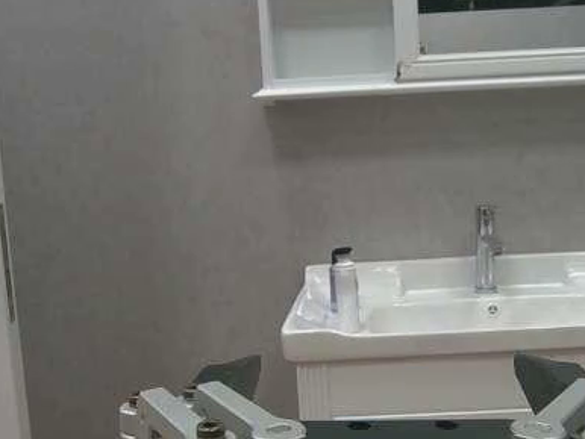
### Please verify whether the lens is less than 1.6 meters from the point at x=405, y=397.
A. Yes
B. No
A

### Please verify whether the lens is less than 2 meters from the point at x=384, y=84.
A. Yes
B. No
A

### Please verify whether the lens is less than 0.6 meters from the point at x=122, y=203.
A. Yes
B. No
B

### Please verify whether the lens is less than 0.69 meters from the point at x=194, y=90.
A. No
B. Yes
A

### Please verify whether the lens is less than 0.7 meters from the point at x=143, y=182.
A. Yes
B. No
B

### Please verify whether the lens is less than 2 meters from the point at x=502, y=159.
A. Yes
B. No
A

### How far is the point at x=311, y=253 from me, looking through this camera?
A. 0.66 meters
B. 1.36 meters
B

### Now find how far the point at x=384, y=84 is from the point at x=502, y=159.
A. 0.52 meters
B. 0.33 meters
B

